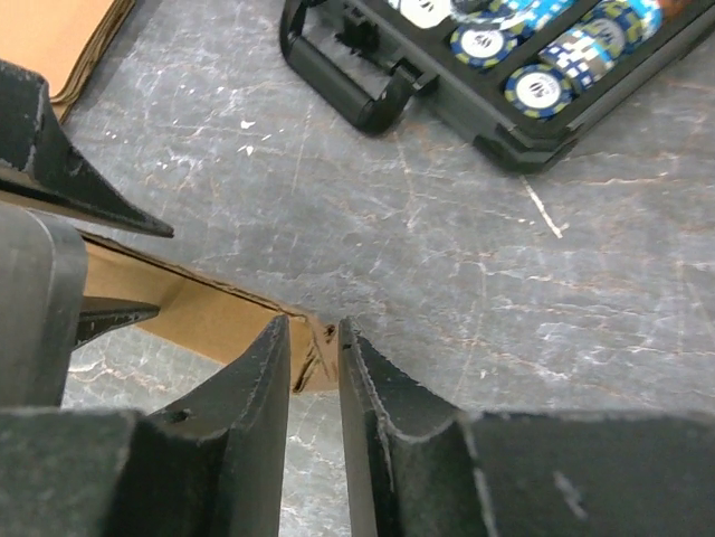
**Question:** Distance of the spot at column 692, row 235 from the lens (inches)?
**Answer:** 13.3 inches

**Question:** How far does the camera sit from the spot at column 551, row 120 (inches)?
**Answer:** 12.3 inches

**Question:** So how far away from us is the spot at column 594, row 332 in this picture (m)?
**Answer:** 0.322 metres

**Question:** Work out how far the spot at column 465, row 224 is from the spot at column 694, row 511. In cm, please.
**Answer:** 32.8 centimetres

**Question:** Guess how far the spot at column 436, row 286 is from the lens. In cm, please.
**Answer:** 33.8 centimetres

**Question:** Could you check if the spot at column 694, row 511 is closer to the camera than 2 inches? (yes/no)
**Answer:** yes

